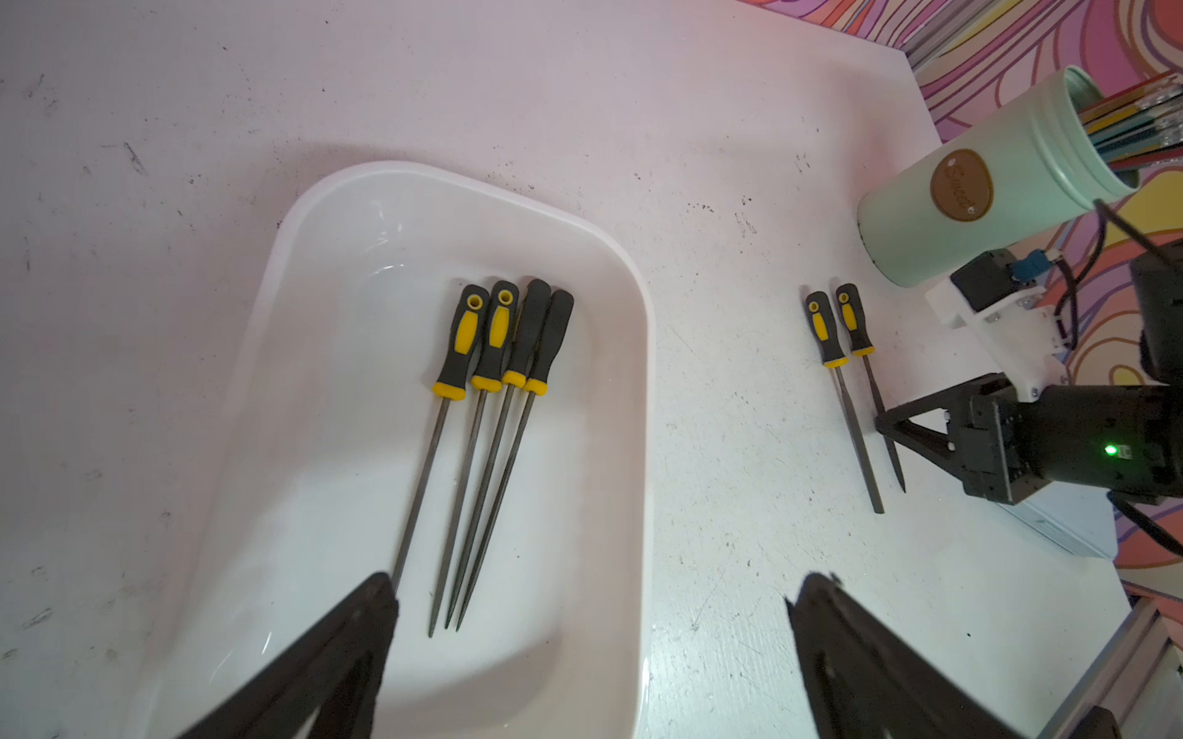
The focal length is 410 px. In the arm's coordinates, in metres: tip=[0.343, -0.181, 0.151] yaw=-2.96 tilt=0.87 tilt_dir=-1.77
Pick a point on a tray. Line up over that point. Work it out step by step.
Tray: pixel (396, 232)
Where the gripper would land: (488, 549)
Error right in the picture ~ -0.063 m
Error up in the picture ~ 0.146 m
Picture right, in the arm's axes = (cos(yaw), sin(yaw)) = (cos(-2.96), sin(-2.96)) = (-0.984, -0.181)
Picture up, in the arm's axes = (-sin(yaw), cos(yaw)) = (0.181, -0.984)
Move = error right * picture right + error up * picture up = -0.063 * (-0.984, -0.181) + 0.146 * (0.181, -0.984) = (0.088, -0.132) m
New position = tip + move = (0.343, -0.181) + (0.088, -0.132) = (0.431, -0.313) m
Length of the move = sqrt(0.088**2 + (-0.132)**2) = 0.159 m
Already lined up (within 0.02 m)? 0.159 >= 0.02, so no
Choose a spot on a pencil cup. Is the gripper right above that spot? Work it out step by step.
Pencil cup: pixel (1020, 173)
Where the gripper would land: (488, 549)
Error right in the picture ~ 0.363 m
Error up in the picture ~ 0.245 m
Picture right, in the arm's axes = (cos(yaw), sin(yaw)) = (cos(-2.96), sin(-2.96)) = (-0.984, -0.181)
Picture up, in the arm's axes = (-sin(yaw), cos(yaw)) = (0.181, -0.984)
Move = error right * picture right + error up * picture up = 0.363 * (-0.984, -0.181) + 0.245 * (0.181, -0.984) = (-0.313, -0.307) m
New position = tip + move = (0.343, -0.181) + (-0.313, -0.307) = (0.030, -0.488) m
Length of the move = sqrt((-0.313)**2 + (-0.307)**2) = 0.438 m
Lined up (within 0.02 m)? 0.438 >= 0.02, so no
